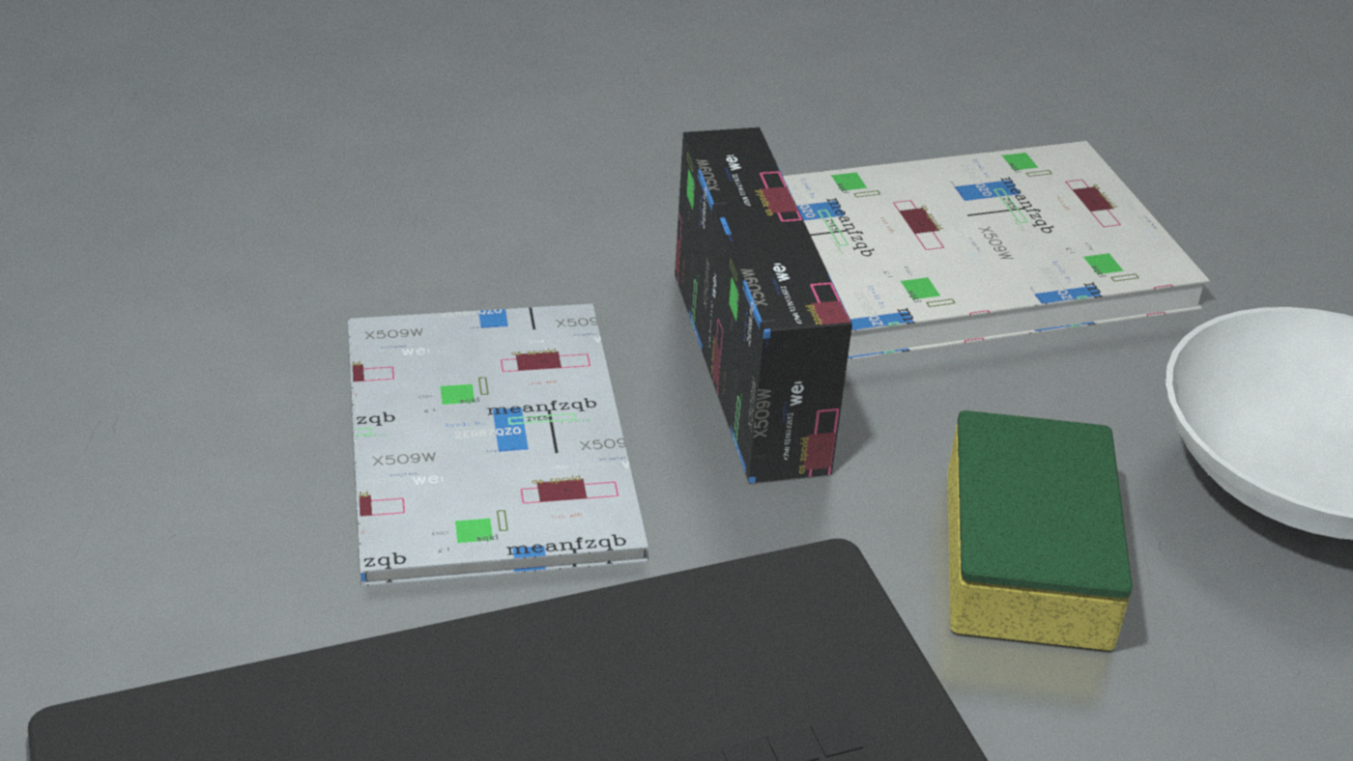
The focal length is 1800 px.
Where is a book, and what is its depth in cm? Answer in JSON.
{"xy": [990, 247], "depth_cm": 98.1}
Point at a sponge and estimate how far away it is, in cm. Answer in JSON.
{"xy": [1036, 531], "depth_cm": 77.6}
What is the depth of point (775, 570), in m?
0.787
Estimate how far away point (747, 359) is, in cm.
82.7
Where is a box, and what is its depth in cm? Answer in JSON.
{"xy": [761, 305], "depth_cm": 80.6}
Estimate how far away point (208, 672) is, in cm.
72.5
